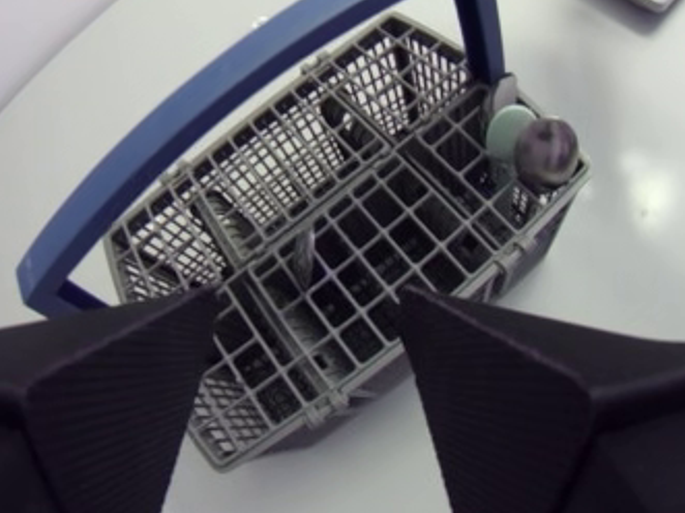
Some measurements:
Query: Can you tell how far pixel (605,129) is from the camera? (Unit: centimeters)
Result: 31.1 cm
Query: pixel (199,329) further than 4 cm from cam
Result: yep
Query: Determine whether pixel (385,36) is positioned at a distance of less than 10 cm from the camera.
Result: nope
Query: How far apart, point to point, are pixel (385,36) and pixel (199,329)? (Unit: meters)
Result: 0.204 m
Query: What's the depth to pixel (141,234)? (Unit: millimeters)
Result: 244 mm
